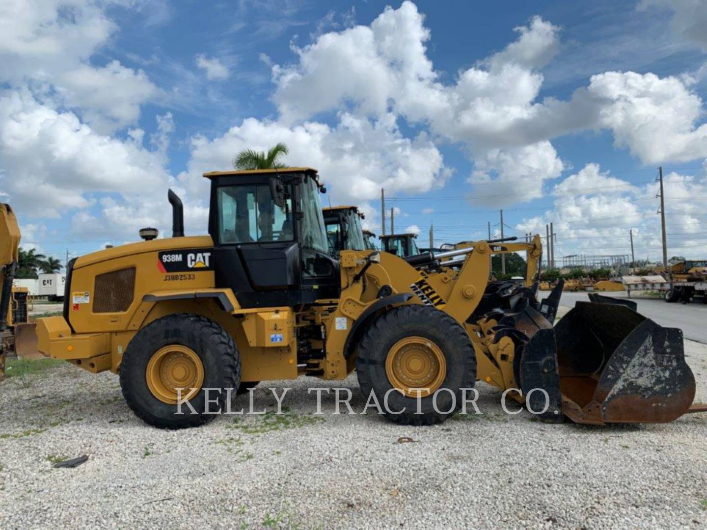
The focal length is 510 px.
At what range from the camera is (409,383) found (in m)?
5.37

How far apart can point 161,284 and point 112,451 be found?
6.06 ft

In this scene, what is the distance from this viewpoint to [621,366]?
15.6 feet

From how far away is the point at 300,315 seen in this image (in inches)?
237

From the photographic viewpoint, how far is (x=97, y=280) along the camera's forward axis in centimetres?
589

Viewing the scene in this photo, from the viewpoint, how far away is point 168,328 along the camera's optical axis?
5379mm

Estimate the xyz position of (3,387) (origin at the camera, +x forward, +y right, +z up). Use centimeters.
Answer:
(805, -553, -193)

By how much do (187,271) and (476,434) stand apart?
3524mm

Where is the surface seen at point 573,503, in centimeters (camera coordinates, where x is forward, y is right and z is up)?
(338, 146, -158)

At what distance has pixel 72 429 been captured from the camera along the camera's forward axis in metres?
5.41

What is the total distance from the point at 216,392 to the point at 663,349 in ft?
14.4

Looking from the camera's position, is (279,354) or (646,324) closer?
(646,324)

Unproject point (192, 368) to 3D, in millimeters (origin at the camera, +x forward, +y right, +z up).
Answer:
(5438, -1721, -1108)

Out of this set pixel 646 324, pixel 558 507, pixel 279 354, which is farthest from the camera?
pixel 279 354

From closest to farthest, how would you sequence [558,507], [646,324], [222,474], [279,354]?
[558,507] → [222,474] → [646,324] → [279,354]

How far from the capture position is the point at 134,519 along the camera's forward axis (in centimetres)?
334

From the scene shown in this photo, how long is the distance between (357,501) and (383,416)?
197 cm

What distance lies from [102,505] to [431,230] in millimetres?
43396

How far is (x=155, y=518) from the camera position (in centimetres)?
334

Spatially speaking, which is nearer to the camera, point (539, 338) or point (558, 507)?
point (558, 507)

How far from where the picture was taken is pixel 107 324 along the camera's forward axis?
584 cm

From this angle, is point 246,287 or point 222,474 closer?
point 222,474

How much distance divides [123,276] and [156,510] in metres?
3.13
